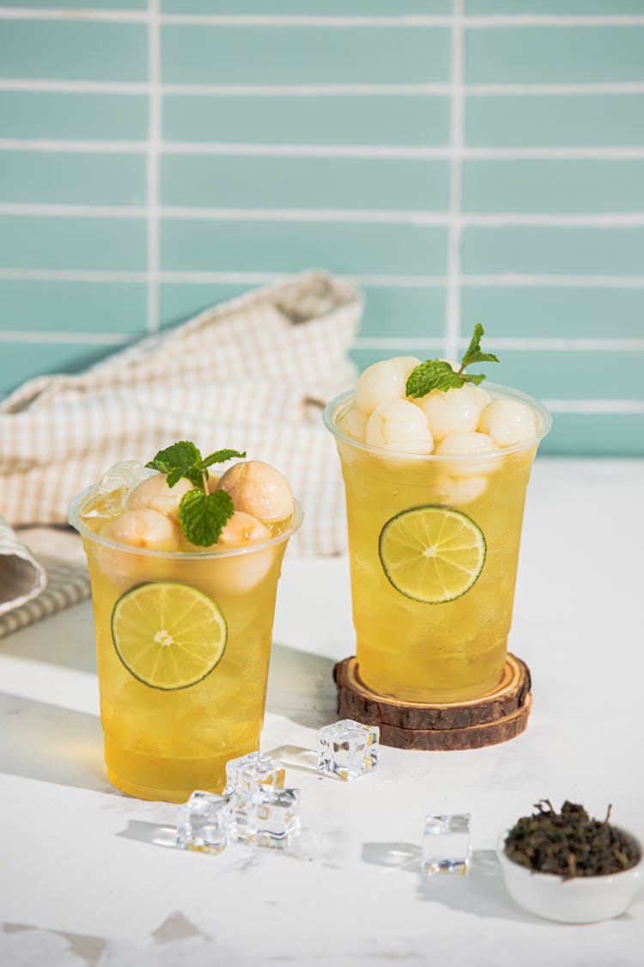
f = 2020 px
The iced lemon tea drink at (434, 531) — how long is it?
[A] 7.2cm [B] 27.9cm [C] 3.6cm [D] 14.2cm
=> [D] 14.2cm
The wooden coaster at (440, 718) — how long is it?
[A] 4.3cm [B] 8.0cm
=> [B] 8.0cm
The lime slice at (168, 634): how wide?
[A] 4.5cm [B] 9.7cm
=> [A] 4.5cm
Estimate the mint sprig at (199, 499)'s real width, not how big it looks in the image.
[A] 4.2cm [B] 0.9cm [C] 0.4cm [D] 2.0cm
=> [A] 4.2cm
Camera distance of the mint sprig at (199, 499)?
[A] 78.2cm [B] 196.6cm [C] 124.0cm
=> [A] 78.2cm
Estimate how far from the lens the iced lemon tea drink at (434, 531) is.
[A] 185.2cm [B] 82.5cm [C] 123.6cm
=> [B] 82.5cm
